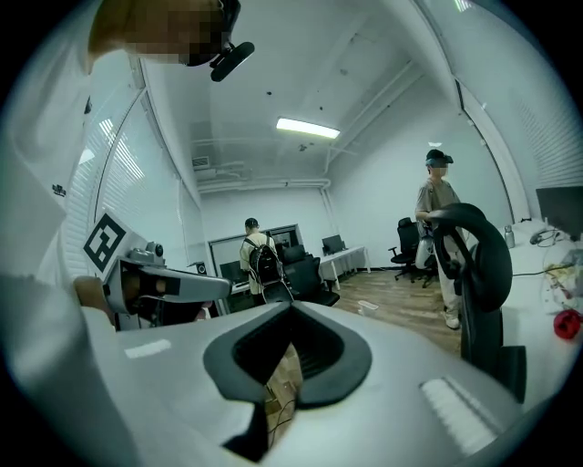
i need the depth for the surface at <398, 183> -> 2.5 m
i need the depth for the surface at <393, 169> -> 2.4 m
i need the depth for the surface at <291, 210> -> 3.8 m
i need the depth for the surface at <373, 222> -> 3.2 m
i need the depth for the surface at <210, 209> -> 3.0 m
i need the depth for the surface at <340, 113> -> 2.5 m
